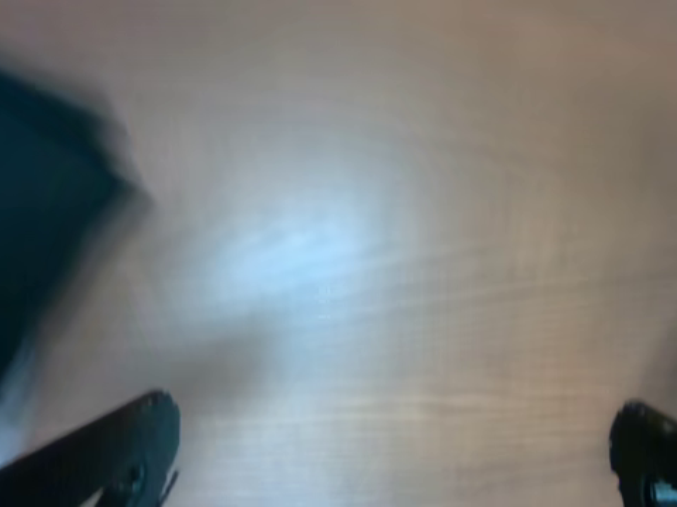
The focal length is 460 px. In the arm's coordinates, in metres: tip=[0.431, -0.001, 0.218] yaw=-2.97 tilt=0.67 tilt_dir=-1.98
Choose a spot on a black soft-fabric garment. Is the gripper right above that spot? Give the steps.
Black soft-fabric garment: pixel (34, 188)
Going straight down, the gripper lands at: (258, 331)
Offset right in the picture ≈ -0.129 m
Offset up in the picture ≈ 0.085 m
Picture right, in the arm's axes = (cos(yaw), sin(yaw)) = (cos(-2.97), sin(-2.97)) = (-0.985, -0.171)
Picture up, in the arm's axes = (-sin(yaw), cos(yaw)) = (0.171, -0.985)
Move = offset right * picture right + offset up * picture up = -0.129 * (-0.985, -0.171) + 0.085 * (0.171, -0.985) = (0.142, -0.062) m
New position = tip + move = (0.431, -0.001) + (0.142, -0.062) = (0.573, -0.063) m
Length of the move = sqrt(0.142^2 + (-0.062)^2) = 0.155 m
Lined up (within 0.02 m)? 0.155 >= 0.02, so no
